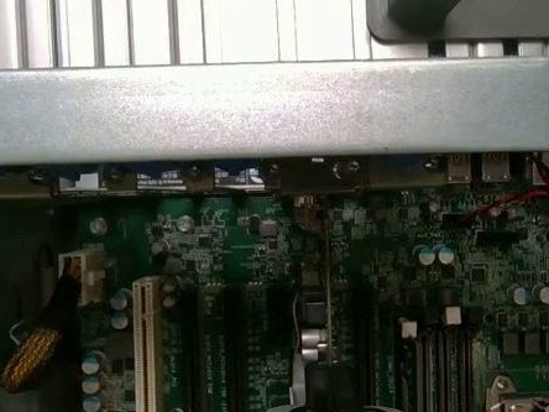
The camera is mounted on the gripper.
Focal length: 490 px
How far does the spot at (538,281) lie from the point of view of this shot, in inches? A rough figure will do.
9 in
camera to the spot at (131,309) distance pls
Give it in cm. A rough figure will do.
23 cm
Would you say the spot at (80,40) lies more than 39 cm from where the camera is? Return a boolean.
false
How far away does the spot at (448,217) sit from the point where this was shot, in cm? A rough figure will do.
23 cm
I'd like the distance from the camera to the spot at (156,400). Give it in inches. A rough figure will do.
9 in
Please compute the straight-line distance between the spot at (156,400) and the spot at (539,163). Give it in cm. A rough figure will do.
20 cm
